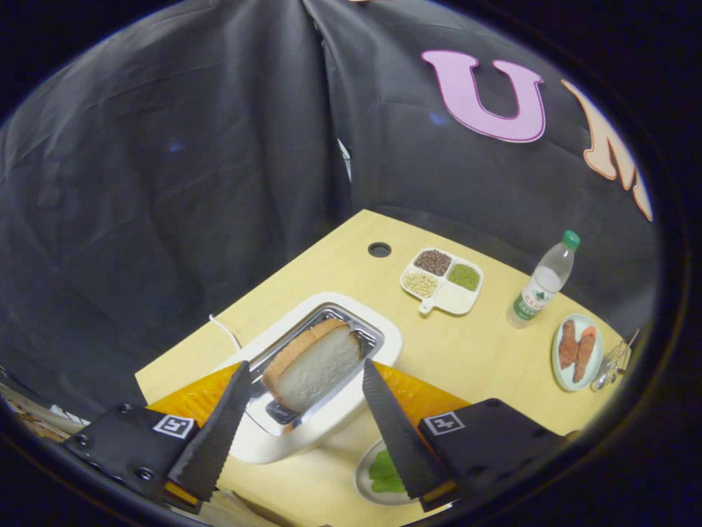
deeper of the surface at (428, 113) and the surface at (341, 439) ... The surface at (428, 113)
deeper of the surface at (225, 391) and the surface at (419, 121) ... The surface at (419, 121)
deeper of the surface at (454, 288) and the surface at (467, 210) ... The surface at (467, 210)
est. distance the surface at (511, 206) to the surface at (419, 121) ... 12.8 inches
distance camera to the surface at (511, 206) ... 19.1 inches
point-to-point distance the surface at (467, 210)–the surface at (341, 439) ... 24.9 inches
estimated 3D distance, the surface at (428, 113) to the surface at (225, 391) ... 25.9 inches
